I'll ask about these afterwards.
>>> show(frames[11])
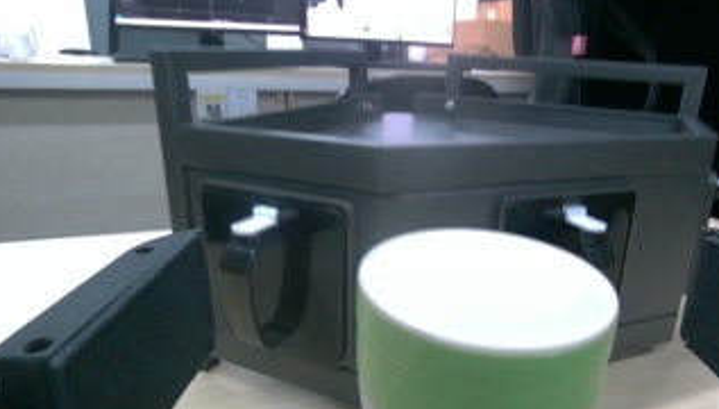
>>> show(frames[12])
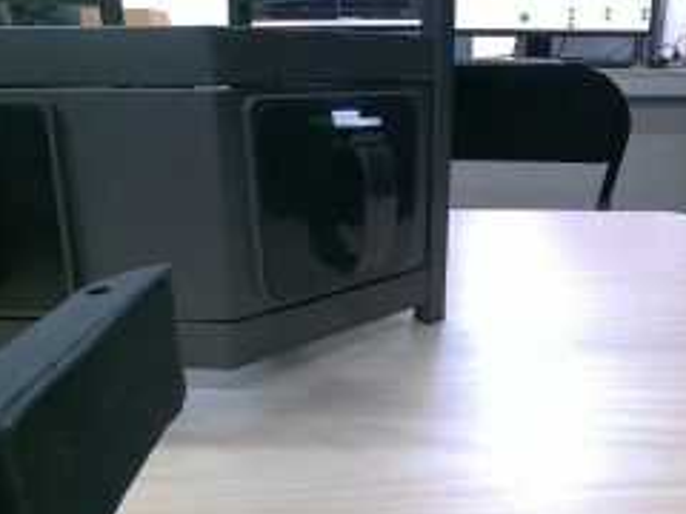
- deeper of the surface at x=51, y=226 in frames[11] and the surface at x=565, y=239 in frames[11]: surface at x=51, y=226 in frames[11]
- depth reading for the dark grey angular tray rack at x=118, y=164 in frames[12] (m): 0.21
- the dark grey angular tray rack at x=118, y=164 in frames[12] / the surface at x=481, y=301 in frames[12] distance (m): 0.19
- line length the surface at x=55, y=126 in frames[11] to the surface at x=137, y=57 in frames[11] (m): 0.34
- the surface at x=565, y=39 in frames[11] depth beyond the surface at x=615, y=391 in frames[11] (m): 1.22
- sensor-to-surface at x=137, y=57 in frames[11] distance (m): 1.62
